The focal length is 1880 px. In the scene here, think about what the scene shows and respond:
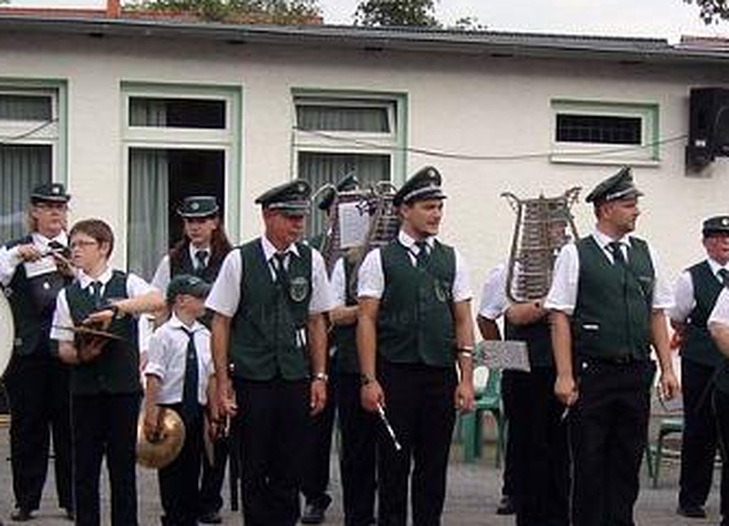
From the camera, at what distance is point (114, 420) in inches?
408

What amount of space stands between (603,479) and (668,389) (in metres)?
0.64

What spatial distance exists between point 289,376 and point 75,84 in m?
8.64

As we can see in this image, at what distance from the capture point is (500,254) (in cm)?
1936

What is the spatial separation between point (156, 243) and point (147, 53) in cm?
194

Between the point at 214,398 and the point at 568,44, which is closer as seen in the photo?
the point at 214,398

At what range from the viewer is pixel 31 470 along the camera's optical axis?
11.9 m

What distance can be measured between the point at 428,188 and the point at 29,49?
8.51 m

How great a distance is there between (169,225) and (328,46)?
7.80ft

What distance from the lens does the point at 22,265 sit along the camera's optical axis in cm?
1183

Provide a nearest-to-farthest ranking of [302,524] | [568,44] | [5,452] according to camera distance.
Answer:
[302,524], [5,452], [568,44]

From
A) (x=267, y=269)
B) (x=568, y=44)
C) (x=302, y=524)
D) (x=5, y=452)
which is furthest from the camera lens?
(x=568, y=44)

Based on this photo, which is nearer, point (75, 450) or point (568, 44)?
point (75, 450)

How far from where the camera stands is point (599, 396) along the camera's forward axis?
10.6 m

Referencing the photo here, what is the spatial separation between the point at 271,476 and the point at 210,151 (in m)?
8.92

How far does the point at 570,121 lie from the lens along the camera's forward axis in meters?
19.8

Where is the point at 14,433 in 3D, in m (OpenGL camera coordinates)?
(-2.23, -1.08, -11.89)

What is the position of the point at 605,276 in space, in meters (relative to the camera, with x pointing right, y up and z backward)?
(1.36, -0.07, -10.65)

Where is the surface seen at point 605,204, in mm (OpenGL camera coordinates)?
(1364, 333, -10697)

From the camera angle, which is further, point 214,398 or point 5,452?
point 5,452

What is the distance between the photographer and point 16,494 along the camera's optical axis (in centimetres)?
1188

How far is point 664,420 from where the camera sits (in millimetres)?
14983

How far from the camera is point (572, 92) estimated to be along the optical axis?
19.6 m
